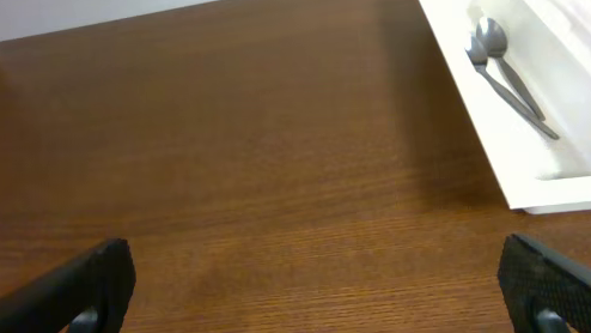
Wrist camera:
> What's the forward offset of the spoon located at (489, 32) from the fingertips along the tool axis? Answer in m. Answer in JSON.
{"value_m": 0.299}
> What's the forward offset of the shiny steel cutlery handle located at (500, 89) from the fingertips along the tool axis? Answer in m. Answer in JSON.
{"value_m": 0.247}
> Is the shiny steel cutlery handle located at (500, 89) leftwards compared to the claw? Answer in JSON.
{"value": false}
